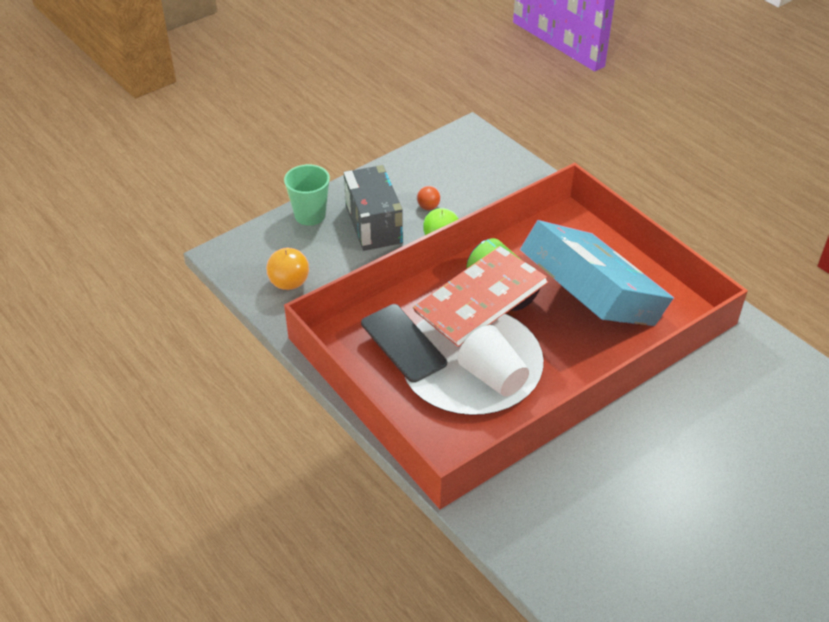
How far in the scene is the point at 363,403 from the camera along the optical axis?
5.048ft

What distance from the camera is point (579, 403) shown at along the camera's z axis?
153.9 cm

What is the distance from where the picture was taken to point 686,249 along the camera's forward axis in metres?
1.736

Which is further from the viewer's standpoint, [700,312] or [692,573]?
[700,312]

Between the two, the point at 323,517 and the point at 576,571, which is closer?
the point at 576,571

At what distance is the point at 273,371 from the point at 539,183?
3.120 ft

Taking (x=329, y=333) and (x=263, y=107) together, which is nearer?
(x=329, y=333)

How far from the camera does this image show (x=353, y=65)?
3.454 m

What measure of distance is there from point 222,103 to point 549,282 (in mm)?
1831

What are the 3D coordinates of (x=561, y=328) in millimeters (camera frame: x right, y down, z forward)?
(235, 28, 1708)

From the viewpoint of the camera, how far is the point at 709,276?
1718mm

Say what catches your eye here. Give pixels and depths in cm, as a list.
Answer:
- box (596, 275): 160.1 cm
- phone (404, 343): 164.9 cm

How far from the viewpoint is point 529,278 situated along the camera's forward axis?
1640mm

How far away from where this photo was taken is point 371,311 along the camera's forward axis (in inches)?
68.31

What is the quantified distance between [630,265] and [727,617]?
599mm

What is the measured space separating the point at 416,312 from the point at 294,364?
8.19 inches

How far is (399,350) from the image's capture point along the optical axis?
163.9cm

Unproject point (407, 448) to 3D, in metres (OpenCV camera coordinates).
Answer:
(-0.010, 0.190, 1.475)
